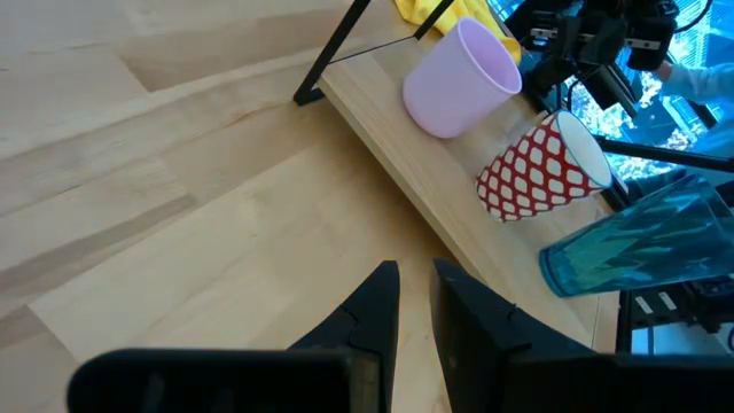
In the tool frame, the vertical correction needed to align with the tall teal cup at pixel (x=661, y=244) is 3 in down.
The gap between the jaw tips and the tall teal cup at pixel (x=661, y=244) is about 13 in.
